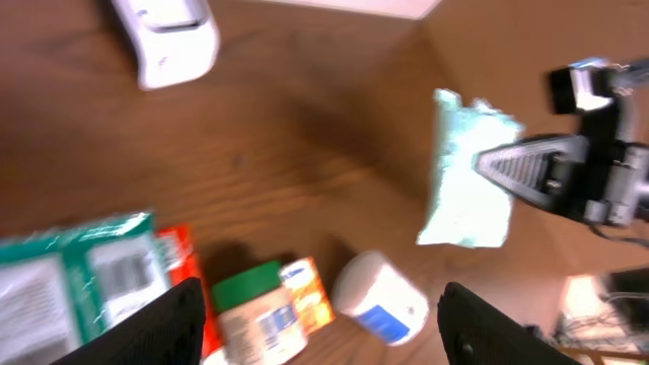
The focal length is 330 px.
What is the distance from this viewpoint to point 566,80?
27.7 centimetres

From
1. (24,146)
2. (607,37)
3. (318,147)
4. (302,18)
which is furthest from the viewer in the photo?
(607,37)

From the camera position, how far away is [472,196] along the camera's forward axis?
0.922ft

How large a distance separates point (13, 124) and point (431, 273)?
1.770 ft

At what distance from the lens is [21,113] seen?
0.289 m

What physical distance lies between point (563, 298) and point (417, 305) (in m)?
0.613

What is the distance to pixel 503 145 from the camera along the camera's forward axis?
277mm

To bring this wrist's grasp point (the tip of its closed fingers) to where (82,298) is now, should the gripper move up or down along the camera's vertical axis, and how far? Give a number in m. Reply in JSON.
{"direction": "down", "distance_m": 0.054}

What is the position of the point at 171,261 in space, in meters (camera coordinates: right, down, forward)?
(-0.142, 0.071, 0.301)

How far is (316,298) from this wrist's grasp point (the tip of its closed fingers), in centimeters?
27.2

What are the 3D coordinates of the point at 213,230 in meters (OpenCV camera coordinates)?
(-0.120, 0.050, 0.347)

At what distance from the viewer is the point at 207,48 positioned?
0.381 m

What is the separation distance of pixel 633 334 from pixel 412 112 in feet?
12.118

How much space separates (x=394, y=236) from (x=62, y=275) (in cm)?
40.4

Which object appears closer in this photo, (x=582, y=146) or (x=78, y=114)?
(x=582, y=146)

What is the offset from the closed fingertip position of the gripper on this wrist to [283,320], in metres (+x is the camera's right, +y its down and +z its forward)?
(-0.036, 0.084, 0.186)

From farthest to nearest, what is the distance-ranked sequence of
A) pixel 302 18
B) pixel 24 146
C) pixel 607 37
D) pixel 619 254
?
1. pixel 619 254
2. pixel 607 37
3. pixel 302 18
4. pixel 24 146

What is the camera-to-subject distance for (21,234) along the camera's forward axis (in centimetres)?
25.4

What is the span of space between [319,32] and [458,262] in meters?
0.496

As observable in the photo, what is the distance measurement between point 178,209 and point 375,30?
63.9cm

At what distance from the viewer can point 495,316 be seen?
2.83 inches

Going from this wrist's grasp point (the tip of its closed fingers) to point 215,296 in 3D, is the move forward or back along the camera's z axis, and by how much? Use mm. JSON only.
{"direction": "forward", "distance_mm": 195}

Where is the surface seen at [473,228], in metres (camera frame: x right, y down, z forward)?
(0.132, 0.041, 0.296)

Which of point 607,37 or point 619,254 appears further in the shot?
point 619,254

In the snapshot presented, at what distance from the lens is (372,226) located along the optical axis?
491mm

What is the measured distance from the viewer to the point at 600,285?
340.9 cm
